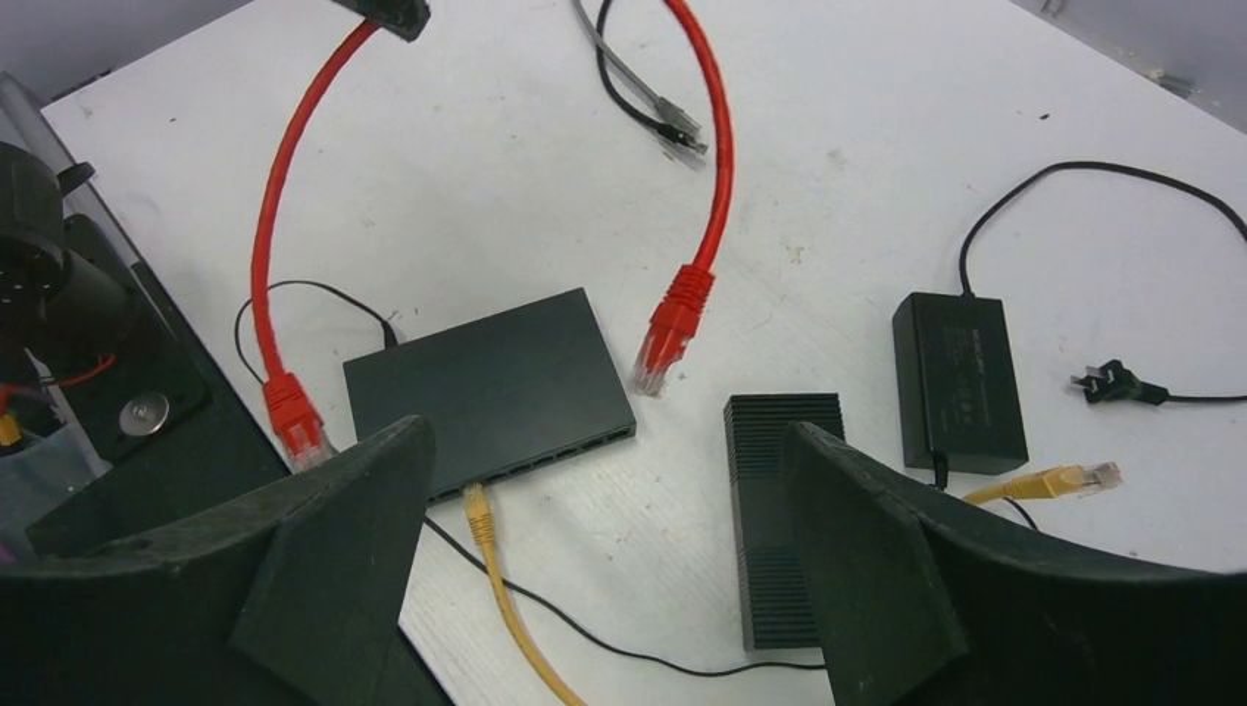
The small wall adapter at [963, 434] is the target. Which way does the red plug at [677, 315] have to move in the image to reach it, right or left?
Right

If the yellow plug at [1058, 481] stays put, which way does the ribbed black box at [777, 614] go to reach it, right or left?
Right

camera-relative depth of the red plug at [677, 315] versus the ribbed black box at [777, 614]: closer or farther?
Closer

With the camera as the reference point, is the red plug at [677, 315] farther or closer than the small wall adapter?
Closer

